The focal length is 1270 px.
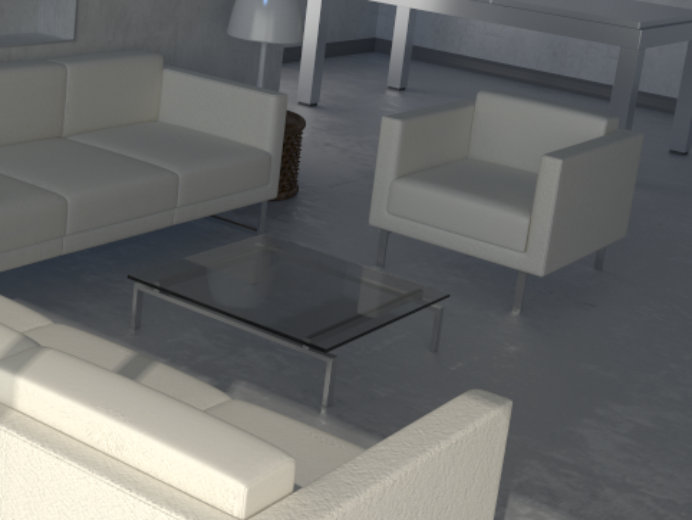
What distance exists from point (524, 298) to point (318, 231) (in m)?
0.96

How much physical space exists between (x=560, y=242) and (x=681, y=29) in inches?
115

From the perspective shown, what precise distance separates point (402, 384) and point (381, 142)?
124 cm

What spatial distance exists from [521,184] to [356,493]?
10.1ft

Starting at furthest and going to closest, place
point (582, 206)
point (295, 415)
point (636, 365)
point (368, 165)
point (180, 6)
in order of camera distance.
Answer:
point (368, 165), point (180, 6), point (582, 206), point (636, 365), point (295, 415)

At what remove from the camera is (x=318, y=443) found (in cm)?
266

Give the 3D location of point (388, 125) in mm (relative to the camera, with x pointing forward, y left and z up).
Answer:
(4865, -161, 514)

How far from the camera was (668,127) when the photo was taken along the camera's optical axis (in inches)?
338

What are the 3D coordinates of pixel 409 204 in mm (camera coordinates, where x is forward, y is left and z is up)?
(4860, -241, 212)

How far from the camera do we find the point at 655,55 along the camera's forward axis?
906 centimetres

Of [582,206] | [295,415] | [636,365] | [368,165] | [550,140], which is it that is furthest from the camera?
[368,165]

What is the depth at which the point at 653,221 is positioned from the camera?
6190 mm

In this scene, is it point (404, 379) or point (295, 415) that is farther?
point (404, 379)

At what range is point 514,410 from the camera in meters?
3.90

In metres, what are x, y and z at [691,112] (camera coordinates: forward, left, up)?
(7.66, -2.04, 0.88)

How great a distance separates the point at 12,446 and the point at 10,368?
15 centimetres

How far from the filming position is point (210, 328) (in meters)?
4.20

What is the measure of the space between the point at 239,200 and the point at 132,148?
47 cm

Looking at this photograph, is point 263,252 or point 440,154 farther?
point 440,154

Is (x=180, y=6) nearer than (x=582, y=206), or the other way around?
(x=582, y=206)

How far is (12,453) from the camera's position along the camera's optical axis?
6.86ft

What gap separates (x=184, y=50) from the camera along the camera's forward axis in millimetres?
5761

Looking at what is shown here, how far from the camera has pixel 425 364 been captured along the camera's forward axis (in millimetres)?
4147
